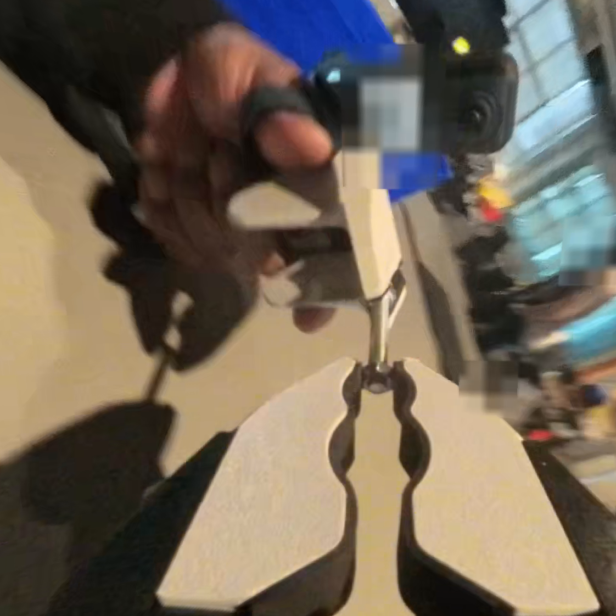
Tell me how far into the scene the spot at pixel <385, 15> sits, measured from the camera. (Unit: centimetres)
498.5 cm
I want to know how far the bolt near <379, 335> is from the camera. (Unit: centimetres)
14.1 cm
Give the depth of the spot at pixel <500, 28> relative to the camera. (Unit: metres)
4.940 m
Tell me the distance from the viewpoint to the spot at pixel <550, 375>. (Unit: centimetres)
403.4 cm
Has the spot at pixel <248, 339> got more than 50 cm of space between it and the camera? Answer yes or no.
No
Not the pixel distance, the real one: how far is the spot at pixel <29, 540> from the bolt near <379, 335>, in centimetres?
12.9 cm
